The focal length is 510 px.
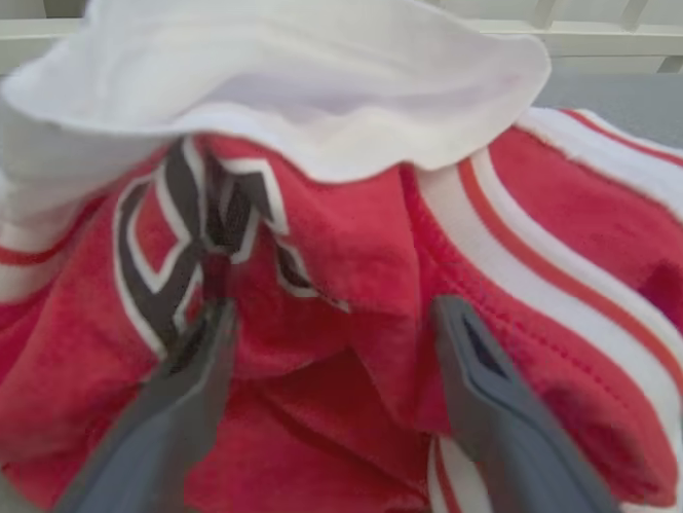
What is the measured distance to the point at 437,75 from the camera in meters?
0.118

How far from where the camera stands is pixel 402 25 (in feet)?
0.379

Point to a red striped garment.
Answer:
(315,242)

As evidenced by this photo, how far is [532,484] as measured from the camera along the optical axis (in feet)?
0.219

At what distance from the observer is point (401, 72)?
11.6 cm

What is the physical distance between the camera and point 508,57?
4.72 inches

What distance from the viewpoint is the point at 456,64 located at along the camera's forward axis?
119 millimetres

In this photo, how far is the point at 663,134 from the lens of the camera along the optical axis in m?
0.254

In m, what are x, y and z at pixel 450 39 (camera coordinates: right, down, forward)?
(0.025, -0.050, 0.117)

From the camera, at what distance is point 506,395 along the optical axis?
0.259 ft
